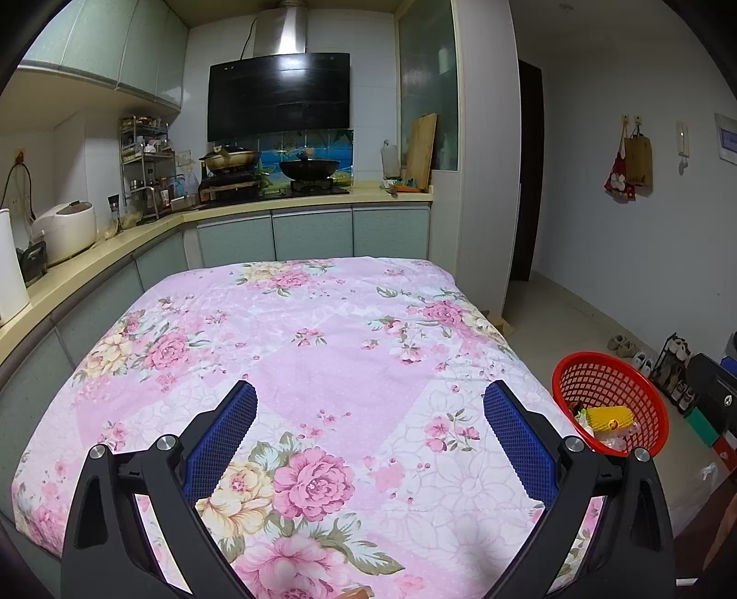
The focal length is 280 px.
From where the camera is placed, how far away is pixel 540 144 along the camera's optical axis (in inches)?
70.88

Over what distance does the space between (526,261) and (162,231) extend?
266.9cm

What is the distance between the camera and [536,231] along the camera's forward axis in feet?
7.118

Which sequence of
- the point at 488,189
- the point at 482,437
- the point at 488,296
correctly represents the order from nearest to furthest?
1. the point at 482,437
2. the point at 488,189
3. the point at 488,296

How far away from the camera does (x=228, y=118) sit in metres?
1.219

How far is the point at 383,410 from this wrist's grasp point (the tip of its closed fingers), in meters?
0.143

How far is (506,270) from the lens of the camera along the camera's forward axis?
1228mm

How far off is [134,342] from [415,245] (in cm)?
125.0

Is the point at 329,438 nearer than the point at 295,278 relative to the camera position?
Yes

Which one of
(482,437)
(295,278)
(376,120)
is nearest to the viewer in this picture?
(482,437)

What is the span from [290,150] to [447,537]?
1834mm

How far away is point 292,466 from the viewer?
19.9cm

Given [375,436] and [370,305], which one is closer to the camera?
[375,436]

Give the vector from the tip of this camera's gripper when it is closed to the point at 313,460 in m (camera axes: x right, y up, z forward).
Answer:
(-0.045, -0.091, 0.076)

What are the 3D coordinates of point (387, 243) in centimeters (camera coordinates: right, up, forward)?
(9.3, 29.9, 133.3)

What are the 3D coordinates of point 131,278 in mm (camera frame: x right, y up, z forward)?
(-746, 86, 665)

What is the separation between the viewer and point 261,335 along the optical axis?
370 mm

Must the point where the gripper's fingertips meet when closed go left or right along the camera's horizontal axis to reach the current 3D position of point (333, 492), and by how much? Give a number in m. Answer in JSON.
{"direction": "left", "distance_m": 0.026}

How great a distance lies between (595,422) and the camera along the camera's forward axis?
0.915ft

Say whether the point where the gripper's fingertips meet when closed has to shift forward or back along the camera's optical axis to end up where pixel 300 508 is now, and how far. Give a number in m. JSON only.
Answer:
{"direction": "forward", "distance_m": 0.032}

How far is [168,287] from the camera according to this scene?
0.495 metres

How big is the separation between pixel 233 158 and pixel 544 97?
248.0cm

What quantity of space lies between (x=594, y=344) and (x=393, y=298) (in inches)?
68.81

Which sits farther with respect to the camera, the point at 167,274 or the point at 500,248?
the point at 500,248

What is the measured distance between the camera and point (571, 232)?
1.814m

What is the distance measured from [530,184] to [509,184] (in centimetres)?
131.0

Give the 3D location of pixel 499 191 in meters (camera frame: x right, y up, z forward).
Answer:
(0.553, 0.485, 1.041)
